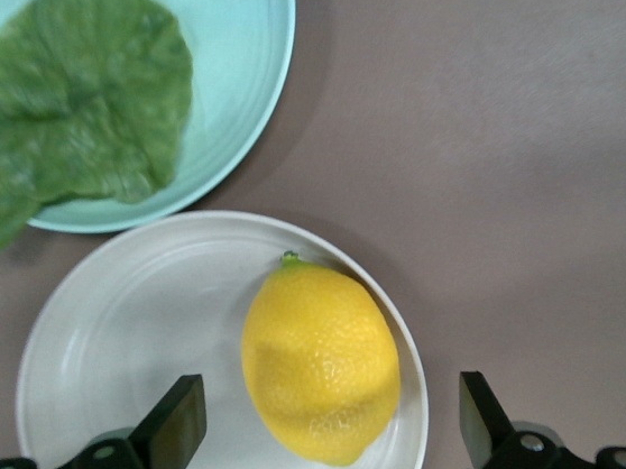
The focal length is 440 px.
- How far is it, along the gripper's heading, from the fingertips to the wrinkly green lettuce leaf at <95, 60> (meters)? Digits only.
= 0.059
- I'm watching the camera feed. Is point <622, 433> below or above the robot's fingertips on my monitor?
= below
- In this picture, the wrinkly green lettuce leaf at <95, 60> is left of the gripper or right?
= left
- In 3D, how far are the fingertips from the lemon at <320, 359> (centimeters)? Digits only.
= 0.9
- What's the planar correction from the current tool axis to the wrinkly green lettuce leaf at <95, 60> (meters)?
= left 0.116 / up 0.131
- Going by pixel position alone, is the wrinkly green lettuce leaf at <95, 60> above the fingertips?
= yes
